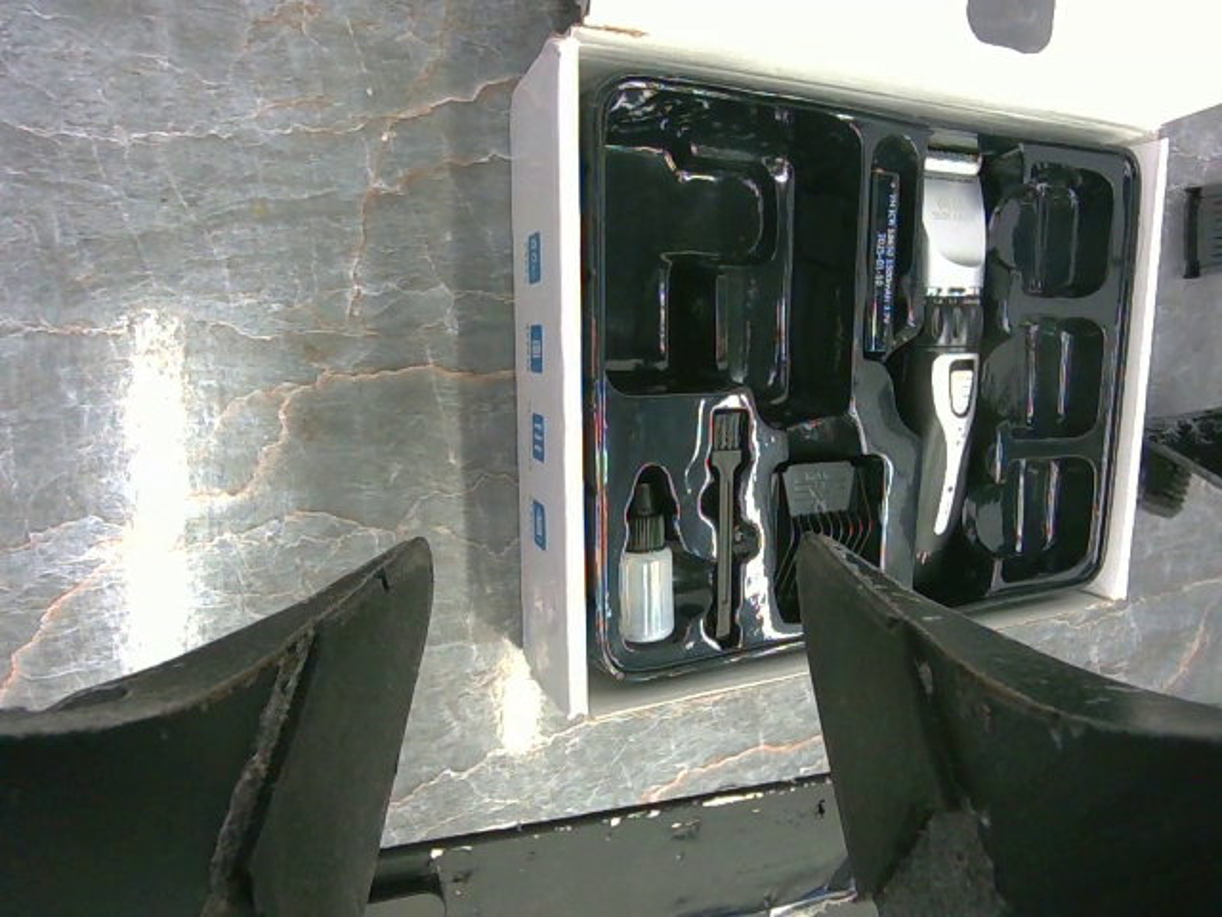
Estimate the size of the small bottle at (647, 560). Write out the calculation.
Real span ≈ 5.5 cm
Edge pixels: (647, 482), (647, 642)
Span in the image = 642 − 482 = 160 px
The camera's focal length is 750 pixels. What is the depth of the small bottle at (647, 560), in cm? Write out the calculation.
Depth = focal length × real span / span in the image = 750 × 5.5 / 160 = 25.8 cm
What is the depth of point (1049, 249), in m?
0.310
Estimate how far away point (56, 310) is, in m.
0.219
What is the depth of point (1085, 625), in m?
0.433
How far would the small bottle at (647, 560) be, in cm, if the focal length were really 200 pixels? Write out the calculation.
Depth = focal length × real span / span in the image = 200 × 5.5 / 160 = 6.9 cm
